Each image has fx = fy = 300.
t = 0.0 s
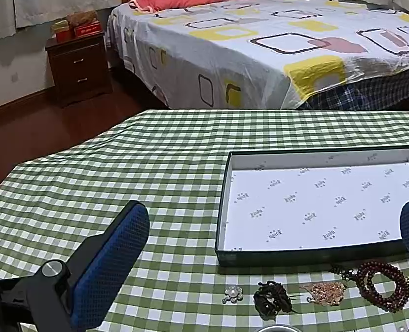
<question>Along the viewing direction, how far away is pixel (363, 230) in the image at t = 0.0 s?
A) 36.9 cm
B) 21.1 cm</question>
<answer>A</answer>
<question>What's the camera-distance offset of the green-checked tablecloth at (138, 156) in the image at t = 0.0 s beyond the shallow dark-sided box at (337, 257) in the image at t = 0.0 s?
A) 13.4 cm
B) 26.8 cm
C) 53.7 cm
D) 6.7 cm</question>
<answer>B</answer>
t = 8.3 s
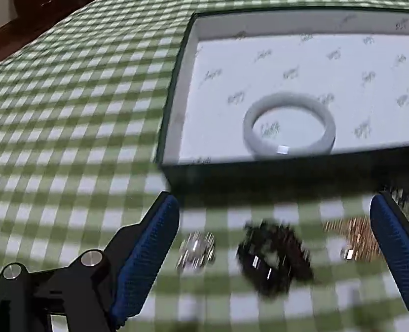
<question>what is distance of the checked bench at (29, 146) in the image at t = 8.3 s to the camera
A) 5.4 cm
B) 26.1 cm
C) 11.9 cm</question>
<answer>B</answer>
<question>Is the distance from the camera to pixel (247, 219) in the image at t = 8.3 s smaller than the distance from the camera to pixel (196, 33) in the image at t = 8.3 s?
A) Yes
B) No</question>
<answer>A</answer>
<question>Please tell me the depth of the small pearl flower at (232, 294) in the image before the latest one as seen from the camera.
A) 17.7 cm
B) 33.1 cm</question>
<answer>B</answer>
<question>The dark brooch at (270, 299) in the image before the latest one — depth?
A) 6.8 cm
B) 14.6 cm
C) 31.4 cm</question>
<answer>C</answer>
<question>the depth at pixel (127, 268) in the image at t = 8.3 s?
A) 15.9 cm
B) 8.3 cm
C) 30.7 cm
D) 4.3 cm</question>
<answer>B</answer>
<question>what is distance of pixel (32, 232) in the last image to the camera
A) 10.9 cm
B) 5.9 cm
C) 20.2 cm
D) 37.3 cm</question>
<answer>C</answer>
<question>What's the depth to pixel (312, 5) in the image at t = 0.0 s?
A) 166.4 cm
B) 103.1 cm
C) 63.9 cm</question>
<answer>A</answer>
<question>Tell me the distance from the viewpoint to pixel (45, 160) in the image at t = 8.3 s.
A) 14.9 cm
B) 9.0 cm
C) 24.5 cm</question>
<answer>C</answer>
